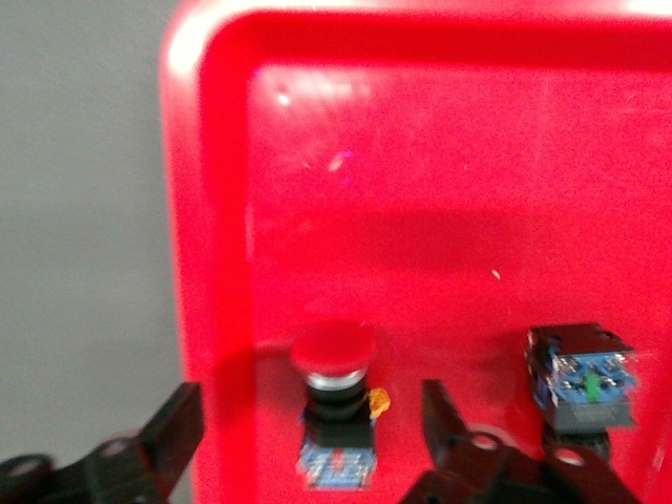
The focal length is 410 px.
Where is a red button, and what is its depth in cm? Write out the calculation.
Location: (332, 347)
Edges: (292, 348), (374, 348)
Size in pixels = 374 − 292 = 82 px
True size ≈ 4.0 cm
Distance from the camera = focal length × true size / size in pixels = 410 × 4.0 / 82 = 20.0 cm
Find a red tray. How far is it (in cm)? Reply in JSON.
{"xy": [439, 172], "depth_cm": 17.7}
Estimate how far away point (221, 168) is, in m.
0.167
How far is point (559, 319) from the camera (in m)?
0.196
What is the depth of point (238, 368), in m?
0.200
